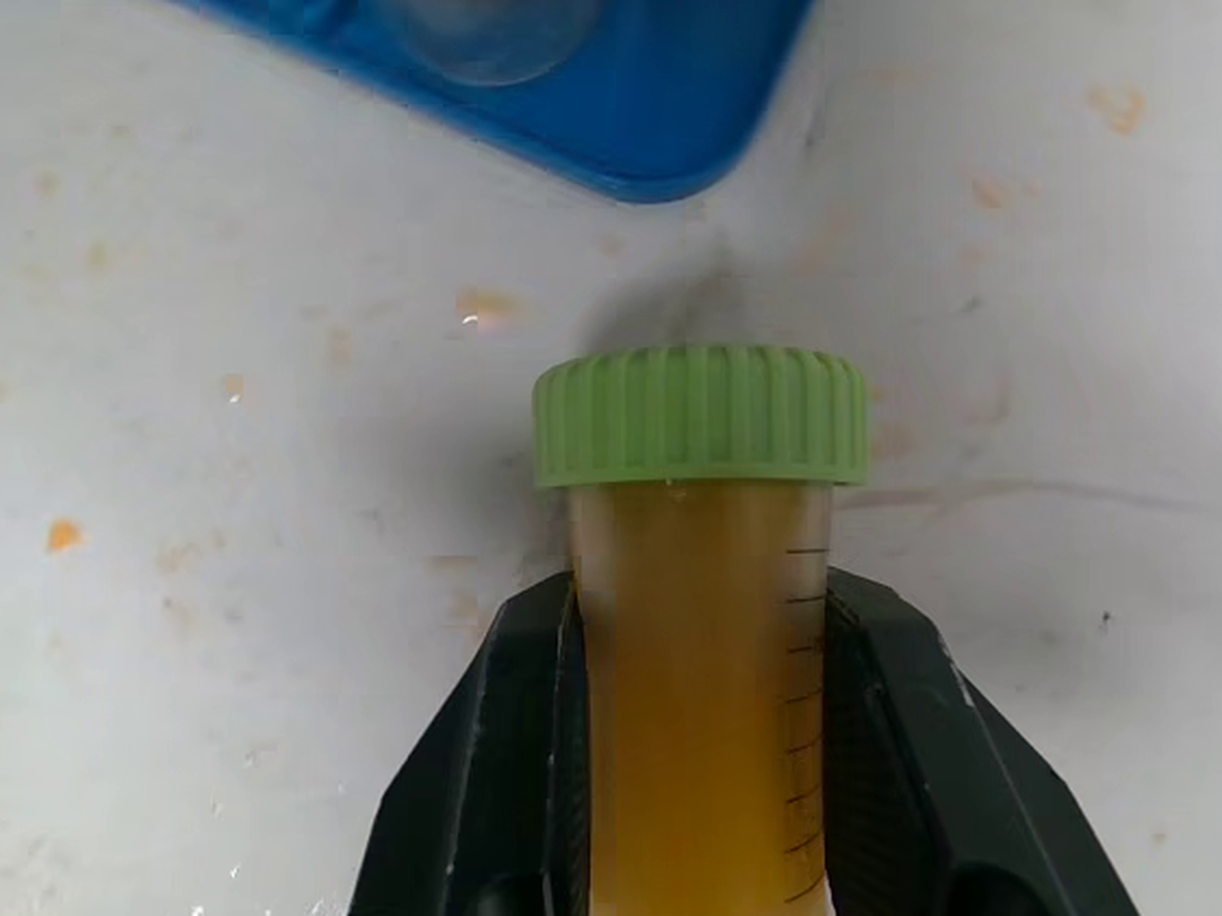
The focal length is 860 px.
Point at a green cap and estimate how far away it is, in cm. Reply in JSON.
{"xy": [699, 411], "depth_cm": 7.9}
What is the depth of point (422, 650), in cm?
10.9
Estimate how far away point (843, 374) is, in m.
0.083
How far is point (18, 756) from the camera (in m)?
0.107
